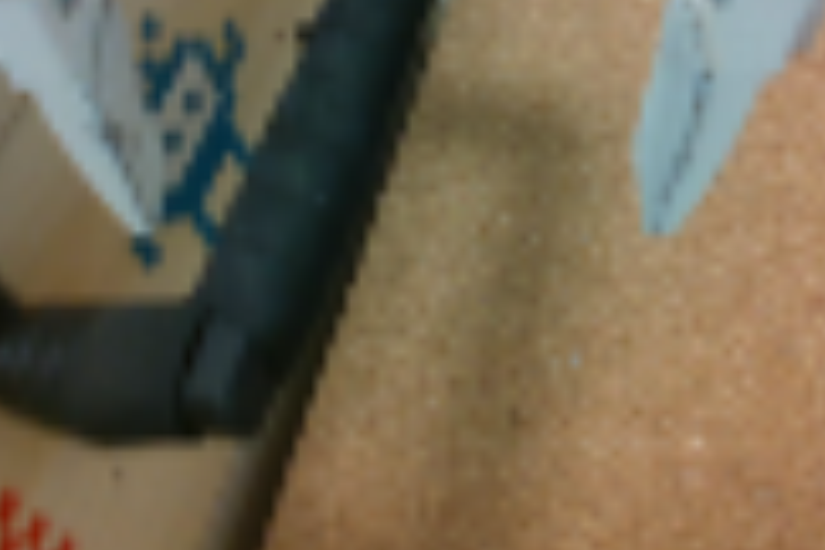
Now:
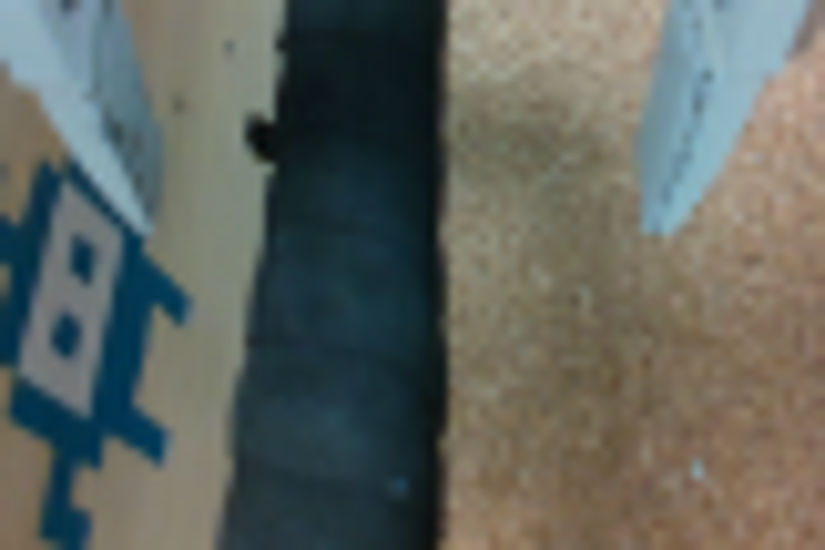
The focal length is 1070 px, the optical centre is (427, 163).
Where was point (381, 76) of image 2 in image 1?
[376, 8]
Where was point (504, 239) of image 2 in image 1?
[487, 190]
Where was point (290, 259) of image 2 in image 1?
[298, 90]
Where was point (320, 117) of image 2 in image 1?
[336, 23]
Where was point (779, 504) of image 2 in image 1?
[620, 390]
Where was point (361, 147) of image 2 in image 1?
[353, 42]
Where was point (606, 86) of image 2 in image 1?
[590, 100]
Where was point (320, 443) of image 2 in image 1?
[286, 173]
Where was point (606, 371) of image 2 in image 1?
[530, 288]
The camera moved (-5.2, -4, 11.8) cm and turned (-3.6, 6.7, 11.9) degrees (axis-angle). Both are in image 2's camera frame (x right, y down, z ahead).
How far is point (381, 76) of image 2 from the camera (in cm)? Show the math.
In image 1: (376, 8)
Lens distortion: small
Without the rotation = (376, 8) rotated by (3.6, -6.7, -11.9) degrees = (210, -36)
Shift in x = 210 - 381 = -171 px
Pixels from centre = 210 - 427 = -217 px
Depth = (focal length · move right - pixels from centre · move ahead) / shift = (1070 · (-5.2) - (-217) · 11.8) / (-171) = (-5564 - (-2560.6)) / (-171) = -3003.4 / (-171) = 17.6 cm
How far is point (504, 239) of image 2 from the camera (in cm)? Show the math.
In image 1: (487, 190)
Lens distortion: small
Without the rotation = (487, 190) rotated by (3.6, -6.7, -11.9) degrees = (360, 123)
Shift in x = 360 - 504 = -144 px
Pixels from centre = 360 - 427 = -67 px
Depth = (focal length · move right - pixels from centre · move ahead) / shift = (1070 · (-5.2) - (-67) · 11.8) / (-144) = (-5564 - (-790.6)) / (-144) = -4773.4 / (-144) = 33.1 cm
